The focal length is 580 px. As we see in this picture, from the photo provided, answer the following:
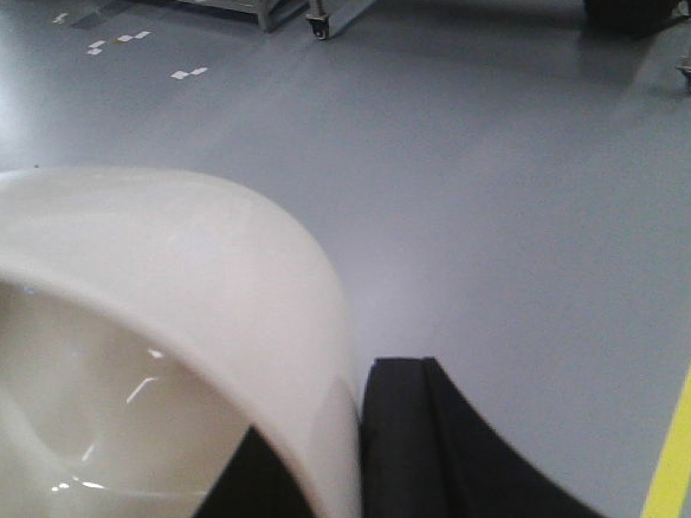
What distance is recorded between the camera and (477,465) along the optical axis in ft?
0.273

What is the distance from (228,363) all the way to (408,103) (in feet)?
6.347

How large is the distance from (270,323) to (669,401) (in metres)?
1.207

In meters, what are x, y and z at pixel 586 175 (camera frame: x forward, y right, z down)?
(1.572, 0.646, -0.225)

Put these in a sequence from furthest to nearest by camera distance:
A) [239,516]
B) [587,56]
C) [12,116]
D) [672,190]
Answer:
[12,116], [587,56], [672,190], [239,516]

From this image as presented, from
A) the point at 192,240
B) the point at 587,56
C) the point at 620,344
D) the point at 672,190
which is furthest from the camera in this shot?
the point at 587,56

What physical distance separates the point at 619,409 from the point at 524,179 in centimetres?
69.6

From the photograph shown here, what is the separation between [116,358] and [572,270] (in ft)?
4.365

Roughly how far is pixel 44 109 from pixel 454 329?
6.336 ft

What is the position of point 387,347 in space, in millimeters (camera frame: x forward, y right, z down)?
(1304, 92, 195)

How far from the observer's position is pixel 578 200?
1.512 meters

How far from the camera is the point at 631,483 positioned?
1033 mm

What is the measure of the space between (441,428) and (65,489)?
134 millimetres

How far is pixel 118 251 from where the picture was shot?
0.106 metres

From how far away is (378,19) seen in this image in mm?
2410

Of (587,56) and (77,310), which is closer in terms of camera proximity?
(77,310)

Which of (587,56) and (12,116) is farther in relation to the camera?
(12,116)

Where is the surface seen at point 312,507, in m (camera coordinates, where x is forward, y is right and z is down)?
(0.086, -0.005, 0.036)

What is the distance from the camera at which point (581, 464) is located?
3.505ft

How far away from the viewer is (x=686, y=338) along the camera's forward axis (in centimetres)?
119.9

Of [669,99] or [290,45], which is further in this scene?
[290,45]

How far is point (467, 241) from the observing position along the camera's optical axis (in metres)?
1.478

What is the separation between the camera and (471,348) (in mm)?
1267
